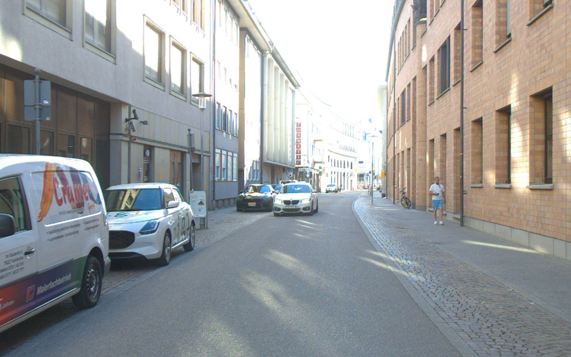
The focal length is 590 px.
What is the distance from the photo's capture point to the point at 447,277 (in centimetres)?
948

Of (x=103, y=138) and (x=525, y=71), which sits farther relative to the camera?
(x=103, y=138)

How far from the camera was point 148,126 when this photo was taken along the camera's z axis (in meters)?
21.4

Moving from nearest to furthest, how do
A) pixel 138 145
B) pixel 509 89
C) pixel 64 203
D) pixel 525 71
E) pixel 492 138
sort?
pixel 64 203
pixel 525 71
pixel 509 89
pixel 492 138
pixel 138 145

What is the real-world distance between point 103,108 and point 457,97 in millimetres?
13027

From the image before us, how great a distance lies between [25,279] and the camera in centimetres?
558

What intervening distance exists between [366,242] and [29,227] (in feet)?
32.9

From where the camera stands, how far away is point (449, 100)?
79.0 feet

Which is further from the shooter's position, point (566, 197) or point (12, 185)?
point (566, 197)

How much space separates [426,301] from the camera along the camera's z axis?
297 inches

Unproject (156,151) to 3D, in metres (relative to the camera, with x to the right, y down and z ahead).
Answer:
(-4.86, -0.98, 22.34)

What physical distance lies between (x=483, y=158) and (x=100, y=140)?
1276 centimetres

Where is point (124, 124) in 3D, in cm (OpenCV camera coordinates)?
(-521, -166, 1921)

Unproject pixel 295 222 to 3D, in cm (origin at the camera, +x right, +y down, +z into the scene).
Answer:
(38, 150, 2111)

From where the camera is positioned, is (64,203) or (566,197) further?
(566,197)

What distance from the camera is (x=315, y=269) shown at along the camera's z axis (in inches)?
390

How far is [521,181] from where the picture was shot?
49.1 ft

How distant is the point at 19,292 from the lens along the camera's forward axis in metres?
5.46

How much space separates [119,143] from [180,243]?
810cm

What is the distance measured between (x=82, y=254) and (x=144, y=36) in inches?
607

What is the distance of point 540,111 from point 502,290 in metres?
7.09

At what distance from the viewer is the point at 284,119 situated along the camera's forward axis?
62108mm

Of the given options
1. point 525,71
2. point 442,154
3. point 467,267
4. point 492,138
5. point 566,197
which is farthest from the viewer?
point 442,154
